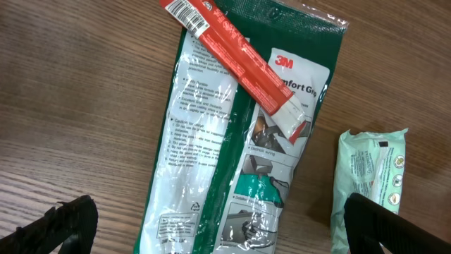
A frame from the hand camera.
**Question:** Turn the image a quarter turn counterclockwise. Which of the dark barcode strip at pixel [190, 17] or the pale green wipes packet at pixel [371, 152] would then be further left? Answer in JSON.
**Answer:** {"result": "the dark barcode strip"}

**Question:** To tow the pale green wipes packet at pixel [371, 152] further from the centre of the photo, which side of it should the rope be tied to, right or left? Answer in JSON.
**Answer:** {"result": "right"}

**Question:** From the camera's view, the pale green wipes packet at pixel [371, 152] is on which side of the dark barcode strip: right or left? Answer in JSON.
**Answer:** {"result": "right"}

